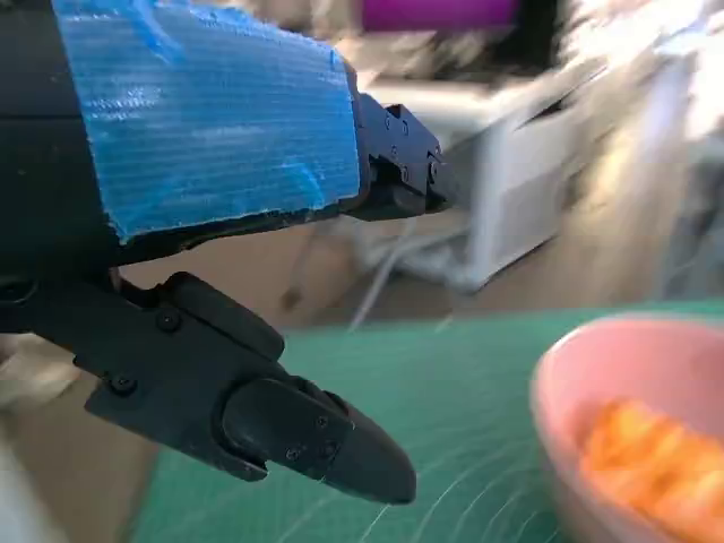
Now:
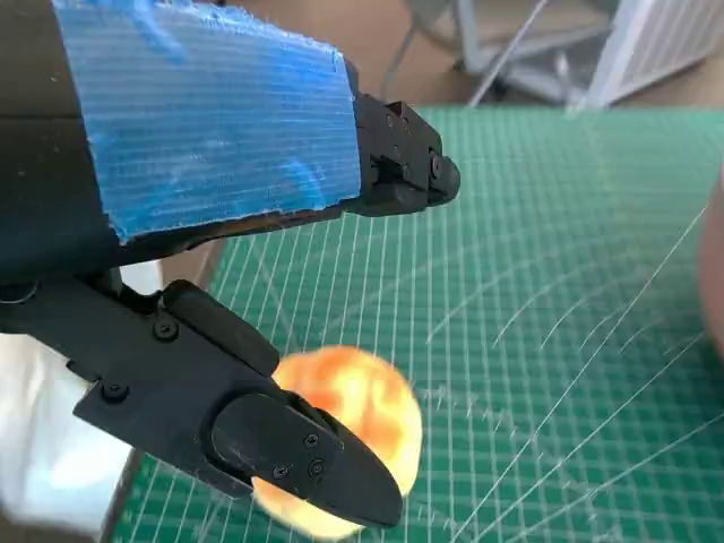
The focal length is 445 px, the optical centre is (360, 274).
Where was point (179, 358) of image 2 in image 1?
on the gripper
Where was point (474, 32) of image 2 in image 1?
[365, 237]
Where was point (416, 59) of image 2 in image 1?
[320, 252]
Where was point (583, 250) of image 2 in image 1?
[467, 450]
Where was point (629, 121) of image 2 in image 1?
[486, 327]
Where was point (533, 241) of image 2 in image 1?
[426, 447]
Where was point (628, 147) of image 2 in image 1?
[489, 350]
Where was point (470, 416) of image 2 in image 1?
out of view
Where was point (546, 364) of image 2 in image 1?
out of view
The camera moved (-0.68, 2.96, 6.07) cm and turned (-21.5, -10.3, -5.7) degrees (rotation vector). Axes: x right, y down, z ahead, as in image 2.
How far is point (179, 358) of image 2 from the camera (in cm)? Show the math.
Match in image 1: it moves with the camera, so can't triangulate
Depth by eye ≈ 7.8 cm
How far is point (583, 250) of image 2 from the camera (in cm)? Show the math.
Match in image 1: (467, 450)
Lens distortion: small
Corrected for the turn = (467, 450) rotated by (21.5, 10.3, 5.7) degrees = (535, 292)
Disparity in x = 535 - 583 = -48 px
Pixels from centre = 535 - 360 = 175 px
Depth = (focal length · move right - pixels from centre · move ahead) / disparity = (445 · (-0.68) - 175 · 6.07) / (-48) = (-302.6 - 1062.25) / (-48) = -1364.85 / (-48) = 28.4 cm
